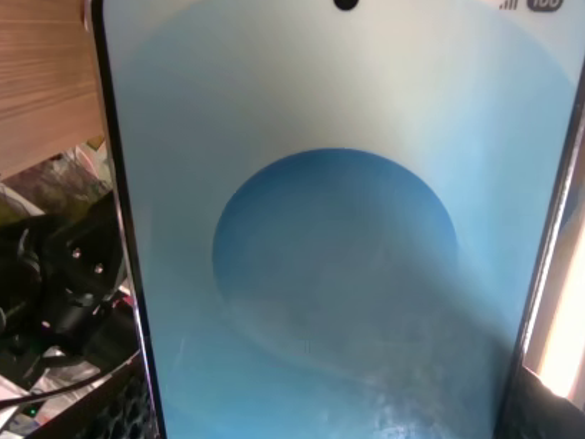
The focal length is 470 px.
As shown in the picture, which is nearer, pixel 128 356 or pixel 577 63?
pixel 577 63

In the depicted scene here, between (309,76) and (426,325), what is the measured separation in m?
0.047

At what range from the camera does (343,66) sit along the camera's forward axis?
2.61 inches

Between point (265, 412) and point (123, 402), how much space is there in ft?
0.085

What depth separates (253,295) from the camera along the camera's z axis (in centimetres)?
8.1

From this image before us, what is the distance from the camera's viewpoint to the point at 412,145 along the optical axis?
0.227 ft

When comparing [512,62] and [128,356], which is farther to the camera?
[128,356]

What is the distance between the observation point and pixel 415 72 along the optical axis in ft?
0.214

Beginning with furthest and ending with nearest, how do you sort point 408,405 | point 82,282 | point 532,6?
point 82,282 → point 408,405 → point 532,6

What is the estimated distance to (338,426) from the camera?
9.0 cm

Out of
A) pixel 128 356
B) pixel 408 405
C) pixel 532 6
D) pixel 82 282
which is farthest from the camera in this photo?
pixel 128 356

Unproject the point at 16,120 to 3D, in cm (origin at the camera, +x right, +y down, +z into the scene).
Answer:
(-33.1, -11.9, 58.3)

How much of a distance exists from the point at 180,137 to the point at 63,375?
513mm

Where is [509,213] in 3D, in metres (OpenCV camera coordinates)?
(0.035, -0.001, 0.071)

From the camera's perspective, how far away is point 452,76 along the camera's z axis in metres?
0.065

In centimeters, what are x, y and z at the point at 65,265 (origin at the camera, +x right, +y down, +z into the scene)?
(-18.2, 3.7, 38.7)

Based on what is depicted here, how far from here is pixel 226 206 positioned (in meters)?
0.076

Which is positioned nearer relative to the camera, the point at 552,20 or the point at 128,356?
the point at 552,20

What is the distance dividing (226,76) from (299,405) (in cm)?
6.1

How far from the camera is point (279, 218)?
76 mm

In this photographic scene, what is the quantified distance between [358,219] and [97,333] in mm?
468

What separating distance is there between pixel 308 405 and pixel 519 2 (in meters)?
0.077

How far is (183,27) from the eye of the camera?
0.219 feet
